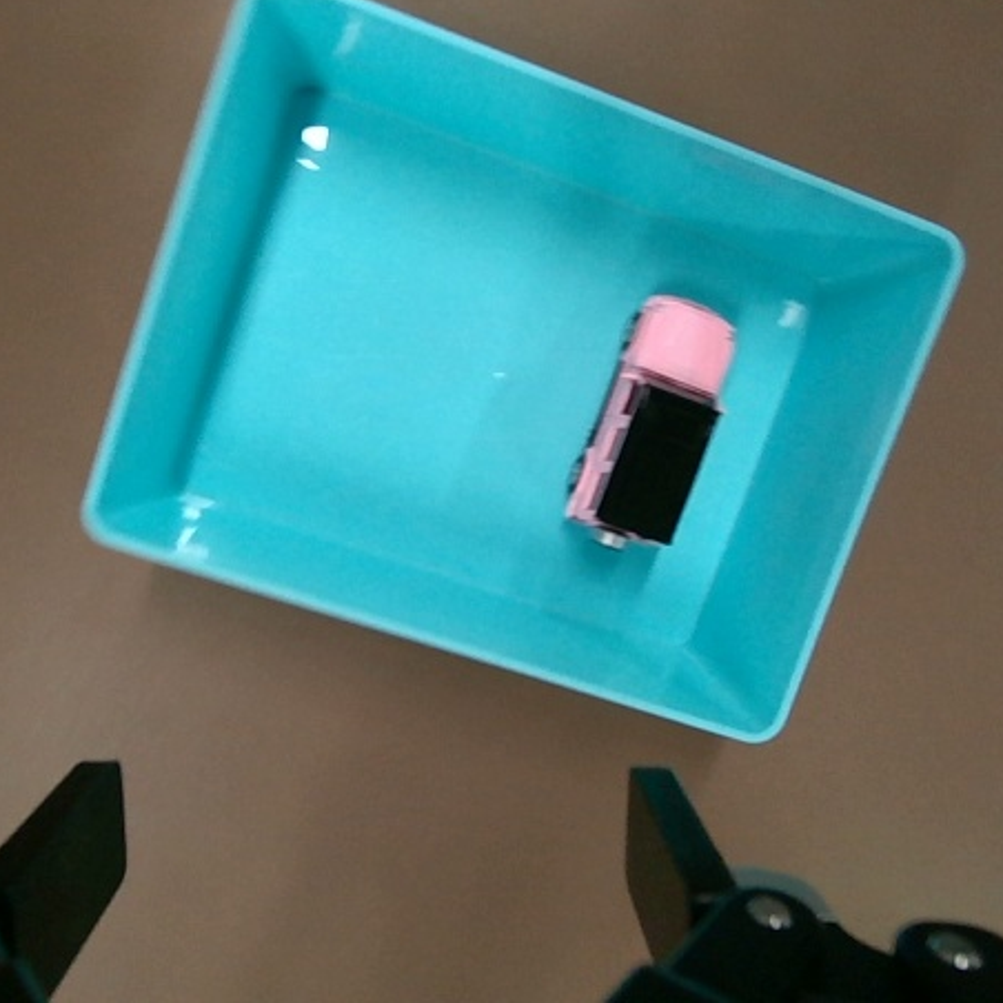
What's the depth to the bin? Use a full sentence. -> From the lens, the bin is about 396 millimeters away.
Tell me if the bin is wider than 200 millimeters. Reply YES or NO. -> YES
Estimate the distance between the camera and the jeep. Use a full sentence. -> Seen from the camera, the jeep lies at a depth of 422 millimeters.
